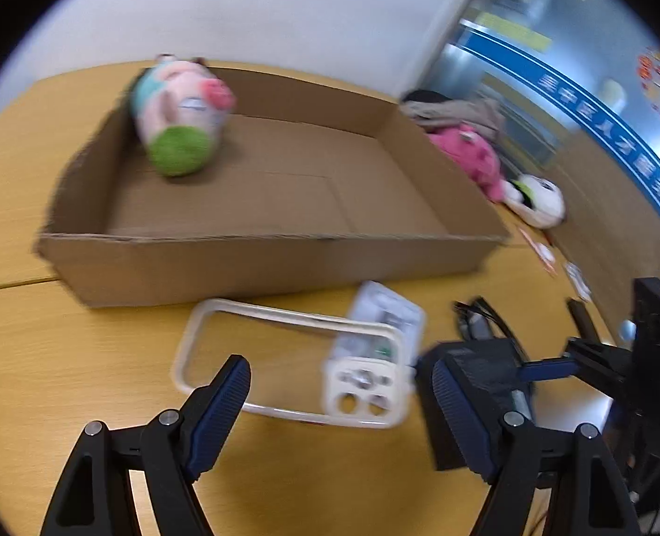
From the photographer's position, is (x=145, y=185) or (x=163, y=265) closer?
(x=163, y=265)

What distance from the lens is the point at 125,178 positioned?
0.787ft

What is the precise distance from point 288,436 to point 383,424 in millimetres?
72

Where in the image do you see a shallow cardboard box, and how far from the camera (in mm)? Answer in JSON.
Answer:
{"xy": [274, 265], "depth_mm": 183}

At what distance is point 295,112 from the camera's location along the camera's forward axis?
427 mm

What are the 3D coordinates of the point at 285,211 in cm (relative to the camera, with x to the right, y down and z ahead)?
(-4.6, -5.9, 29.2)

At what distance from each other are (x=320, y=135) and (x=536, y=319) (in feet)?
1.491

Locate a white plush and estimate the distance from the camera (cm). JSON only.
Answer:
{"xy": [537, 200], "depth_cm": 55.0}

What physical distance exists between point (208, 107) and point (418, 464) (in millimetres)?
365

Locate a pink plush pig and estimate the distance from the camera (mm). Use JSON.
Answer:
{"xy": [181, 115], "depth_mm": 218}

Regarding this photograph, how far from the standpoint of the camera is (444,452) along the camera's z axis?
0.557 feet

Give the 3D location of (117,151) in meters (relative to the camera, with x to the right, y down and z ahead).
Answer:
(-0.227, -0.126, 0.227)

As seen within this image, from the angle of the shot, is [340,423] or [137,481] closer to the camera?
[137,481]

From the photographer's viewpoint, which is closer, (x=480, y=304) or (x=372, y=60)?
(x=480, y=304)

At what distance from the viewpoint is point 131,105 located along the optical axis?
0.240 metres

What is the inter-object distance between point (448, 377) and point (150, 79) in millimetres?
376

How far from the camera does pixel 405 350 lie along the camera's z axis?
0.224 metres

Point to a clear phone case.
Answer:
[293,363]

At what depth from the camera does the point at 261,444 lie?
0.506 feet

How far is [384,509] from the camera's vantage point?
14.5 cm

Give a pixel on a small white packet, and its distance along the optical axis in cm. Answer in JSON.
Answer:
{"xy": [382, 317], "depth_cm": 22.9}

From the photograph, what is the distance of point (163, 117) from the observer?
0.689 ft

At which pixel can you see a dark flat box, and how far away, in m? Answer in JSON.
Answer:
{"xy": [498, 365], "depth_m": 0.198}
